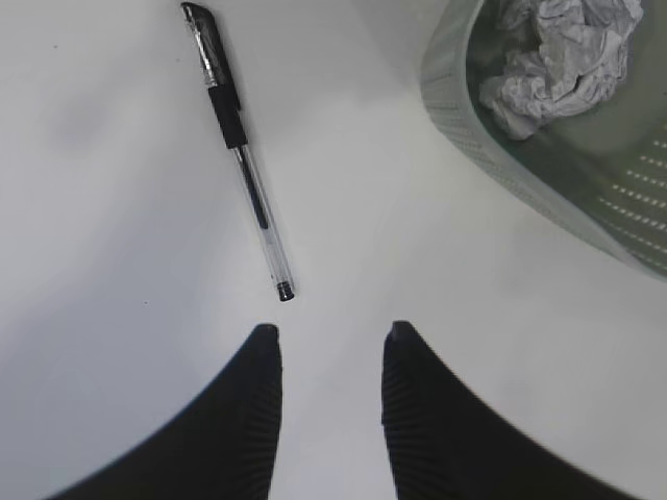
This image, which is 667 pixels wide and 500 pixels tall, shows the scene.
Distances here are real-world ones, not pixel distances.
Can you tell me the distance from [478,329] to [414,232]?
0.069 metres

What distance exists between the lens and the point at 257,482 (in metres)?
0.088

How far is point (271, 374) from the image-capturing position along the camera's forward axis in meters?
0.099

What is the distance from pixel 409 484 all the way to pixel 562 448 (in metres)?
0.265

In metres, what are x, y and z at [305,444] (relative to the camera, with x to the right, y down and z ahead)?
(-0.017, 0.121, 0.290)

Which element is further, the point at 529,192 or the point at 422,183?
the point at 422,183

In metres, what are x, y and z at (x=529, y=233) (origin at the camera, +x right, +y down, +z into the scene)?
(0.108, 0.002, 0.286)

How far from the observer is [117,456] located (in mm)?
277

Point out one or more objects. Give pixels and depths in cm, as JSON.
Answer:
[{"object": "basket", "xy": [521, 168], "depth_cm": 17.8}]

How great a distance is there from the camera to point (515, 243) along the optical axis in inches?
11.23

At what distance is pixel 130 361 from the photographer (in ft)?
0.880

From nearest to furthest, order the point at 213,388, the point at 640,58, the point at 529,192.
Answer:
the point at 213,388 → the point at 529,192 → the point at 640,58

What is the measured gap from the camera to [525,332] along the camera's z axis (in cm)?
29.6

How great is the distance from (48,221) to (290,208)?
117 mm

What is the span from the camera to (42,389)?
0.265m

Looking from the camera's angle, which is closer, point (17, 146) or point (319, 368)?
point (17, 146)

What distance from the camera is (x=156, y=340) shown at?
26.8cm

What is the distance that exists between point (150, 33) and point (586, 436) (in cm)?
33.0
